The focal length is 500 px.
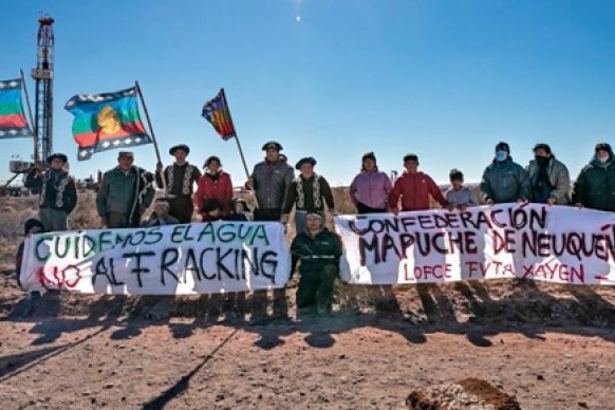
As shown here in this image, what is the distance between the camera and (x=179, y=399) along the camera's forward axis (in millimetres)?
4047

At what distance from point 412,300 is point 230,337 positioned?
2.57 meters

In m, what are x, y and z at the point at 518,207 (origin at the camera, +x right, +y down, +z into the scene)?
(3.04, 0.04, 7.22)

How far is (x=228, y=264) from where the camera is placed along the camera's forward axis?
7.11 metres

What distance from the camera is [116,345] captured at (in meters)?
5.45

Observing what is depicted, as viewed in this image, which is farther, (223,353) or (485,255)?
(485,255)

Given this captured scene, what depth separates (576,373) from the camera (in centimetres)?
443

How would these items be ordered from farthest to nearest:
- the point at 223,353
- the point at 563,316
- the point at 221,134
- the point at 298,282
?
the point at 221,134 > the point at 298,282 > the point at 563,316 > the point at 223,353

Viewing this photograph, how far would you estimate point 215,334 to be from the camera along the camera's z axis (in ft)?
19.0

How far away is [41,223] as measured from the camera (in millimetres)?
7990

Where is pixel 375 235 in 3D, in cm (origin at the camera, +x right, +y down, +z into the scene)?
(100, 44, 732)

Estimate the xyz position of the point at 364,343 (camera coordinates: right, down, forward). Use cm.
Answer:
(60, 147, 528)

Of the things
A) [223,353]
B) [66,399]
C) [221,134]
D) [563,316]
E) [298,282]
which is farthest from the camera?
[221,134]

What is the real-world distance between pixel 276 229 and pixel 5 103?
6171mm

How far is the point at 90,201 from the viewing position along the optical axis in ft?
64.5

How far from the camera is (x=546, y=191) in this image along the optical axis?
7.42 m

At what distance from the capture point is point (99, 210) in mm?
7874

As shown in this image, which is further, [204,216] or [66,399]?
[204,216]

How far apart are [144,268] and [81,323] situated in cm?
114

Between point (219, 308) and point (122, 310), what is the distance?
1367mm

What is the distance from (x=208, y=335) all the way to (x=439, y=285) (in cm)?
341

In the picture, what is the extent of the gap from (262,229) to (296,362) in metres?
2.86

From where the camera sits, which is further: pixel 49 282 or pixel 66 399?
pixel 49 282
